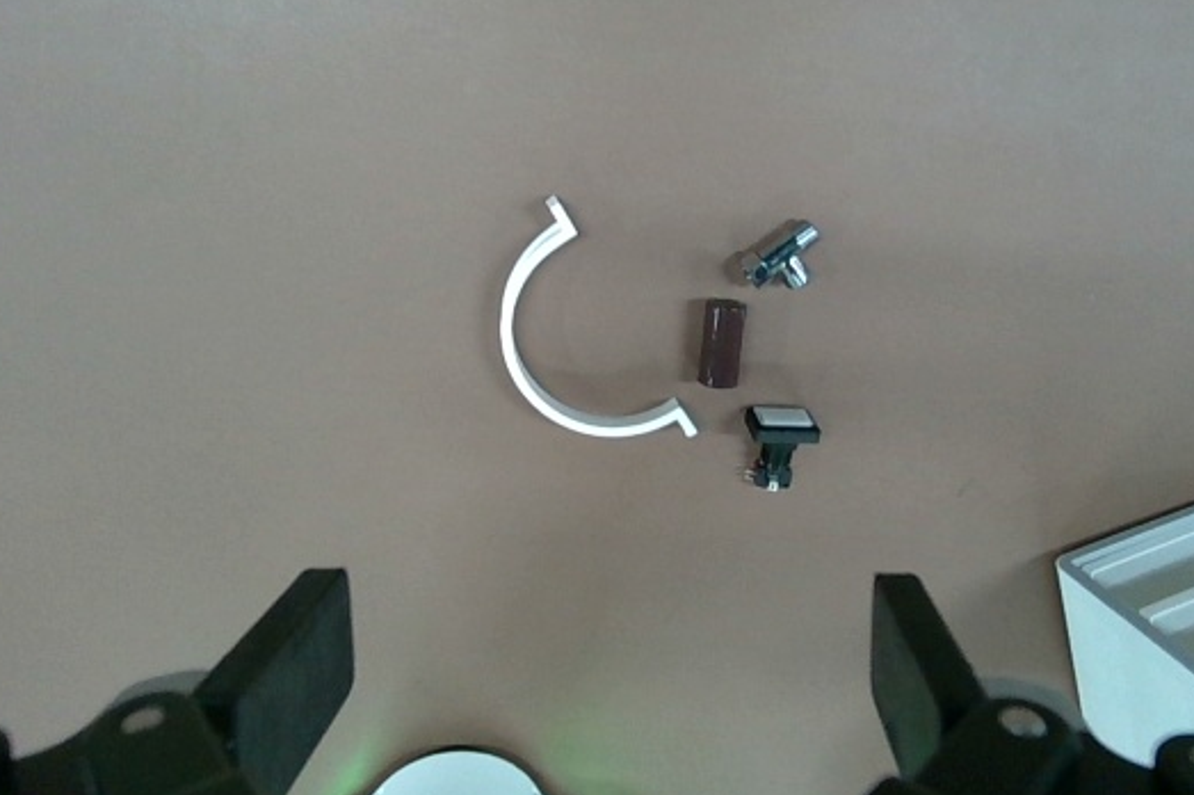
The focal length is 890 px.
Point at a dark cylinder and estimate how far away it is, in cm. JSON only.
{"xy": [722, 325], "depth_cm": 63.0}
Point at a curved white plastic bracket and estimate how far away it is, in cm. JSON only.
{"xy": [667, 414], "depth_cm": 64.2}
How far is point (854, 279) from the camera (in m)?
0.67
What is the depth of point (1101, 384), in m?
0.73
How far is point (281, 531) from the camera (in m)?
0.63
